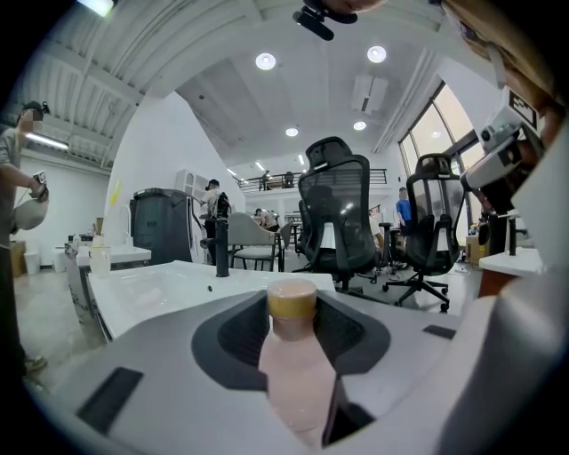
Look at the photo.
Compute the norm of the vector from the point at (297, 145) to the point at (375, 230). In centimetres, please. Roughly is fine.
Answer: 579 centimetres
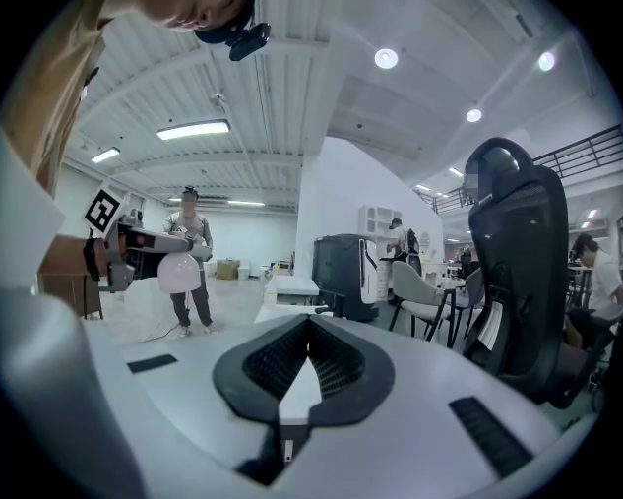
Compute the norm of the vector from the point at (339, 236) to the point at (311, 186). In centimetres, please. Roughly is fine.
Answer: 101 centimetres
